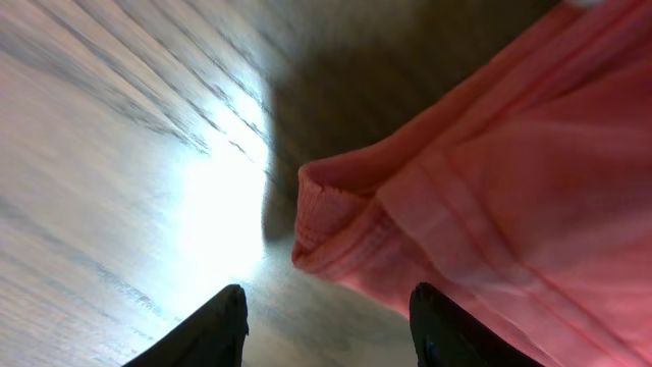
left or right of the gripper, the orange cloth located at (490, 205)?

To grasp the orange cloth located at (490, 205), the jaws have to slide right.

